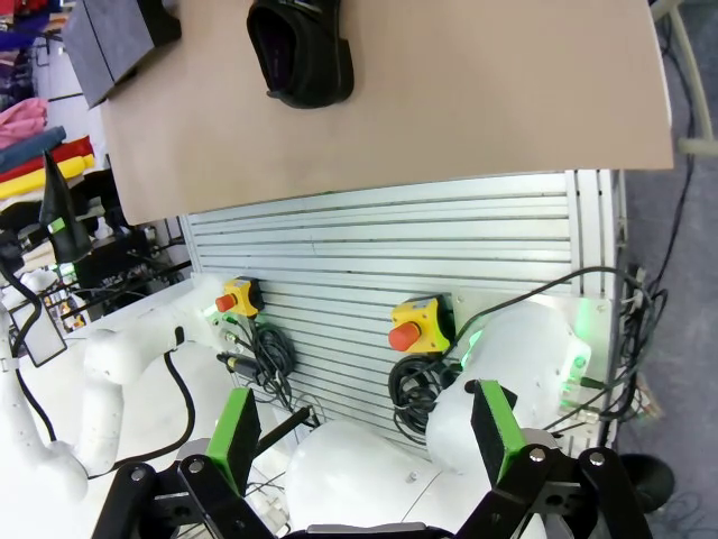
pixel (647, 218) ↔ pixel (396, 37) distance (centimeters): 100
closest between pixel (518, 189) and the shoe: shoe
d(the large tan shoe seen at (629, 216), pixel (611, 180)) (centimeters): No large tan shoe in this image
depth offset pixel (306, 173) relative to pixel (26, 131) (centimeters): -98
